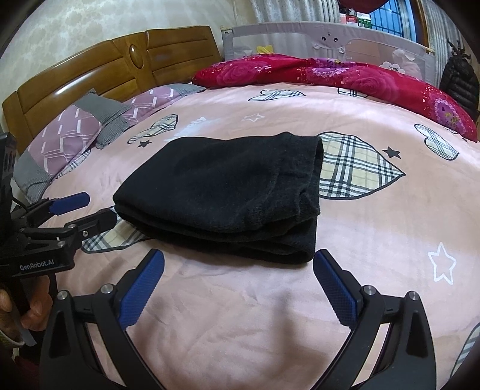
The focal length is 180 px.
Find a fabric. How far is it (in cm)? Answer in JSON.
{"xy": [245, 195], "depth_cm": 16.3}
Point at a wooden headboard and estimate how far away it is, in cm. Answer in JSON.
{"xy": [124, 67], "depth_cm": 75.4}
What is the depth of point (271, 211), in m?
0.13
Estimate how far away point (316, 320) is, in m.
0.12
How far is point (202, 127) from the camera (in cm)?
46.9
